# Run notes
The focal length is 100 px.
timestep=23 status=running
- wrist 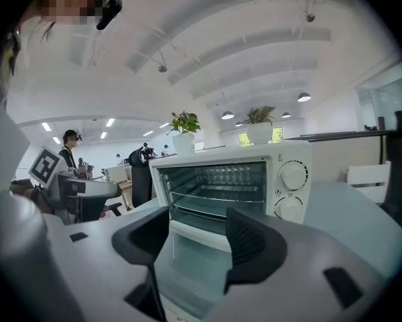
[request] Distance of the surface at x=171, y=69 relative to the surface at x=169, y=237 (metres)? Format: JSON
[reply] {"value_m": 3.75}
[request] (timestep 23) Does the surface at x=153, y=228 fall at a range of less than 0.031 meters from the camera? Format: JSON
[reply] {"value": false}
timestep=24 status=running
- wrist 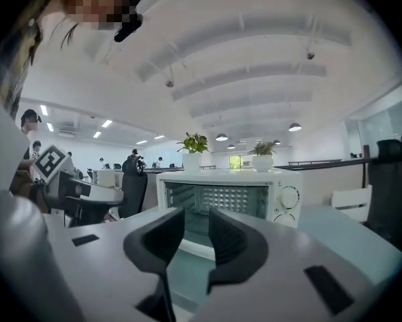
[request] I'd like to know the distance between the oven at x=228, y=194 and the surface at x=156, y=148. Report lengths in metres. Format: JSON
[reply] {"value_m": 5.13}
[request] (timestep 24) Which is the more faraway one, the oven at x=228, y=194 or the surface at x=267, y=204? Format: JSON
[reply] {"value": "oven at x=228, y=194"}
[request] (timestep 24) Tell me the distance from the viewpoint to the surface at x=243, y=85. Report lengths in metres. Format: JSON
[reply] {"value_m": 2.68}
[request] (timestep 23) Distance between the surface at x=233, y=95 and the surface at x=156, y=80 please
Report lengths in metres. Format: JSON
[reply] {"value_m": 3.07}
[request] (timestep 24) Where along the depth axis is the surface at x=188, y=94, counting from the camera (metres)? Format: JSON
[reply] {"value_m": 3.17}
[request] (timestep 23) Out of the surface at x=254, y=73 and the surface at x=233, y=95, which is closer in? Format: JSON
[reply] {"value": "surface at x=254, y=73"}
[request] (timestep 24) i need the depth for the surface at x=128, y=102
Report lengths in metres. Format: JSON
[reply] {"value_m": 2.16}
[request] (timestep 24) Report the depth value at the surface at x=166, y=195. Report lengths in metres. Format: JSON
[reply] {"value_m": 0.33}
